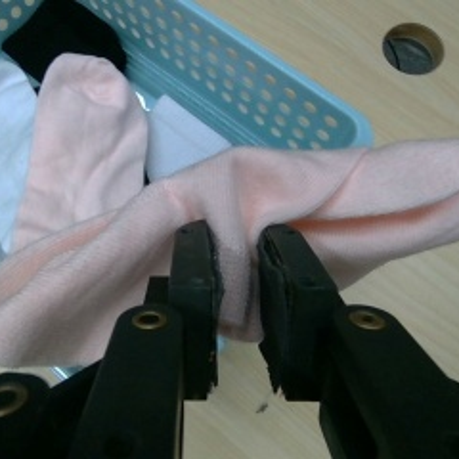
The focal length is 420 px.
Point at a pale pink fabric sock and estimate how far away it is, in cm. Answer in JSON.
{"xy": [90, 129], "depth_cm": 28.2}
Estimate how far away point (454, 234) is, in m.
0.119
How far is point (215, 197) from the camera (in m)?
0.108
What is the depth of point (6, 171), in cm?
28.9
